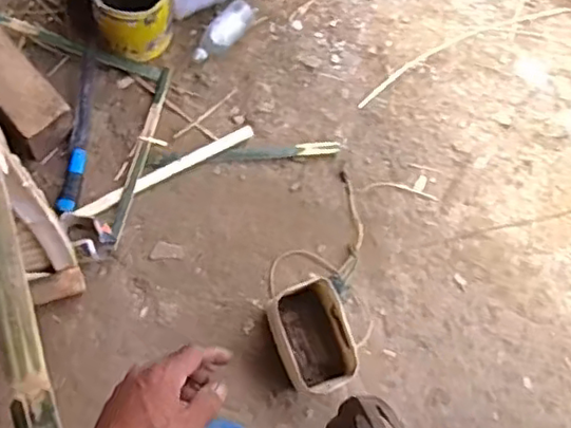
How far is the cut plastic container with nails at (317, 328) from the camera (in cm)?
124.9
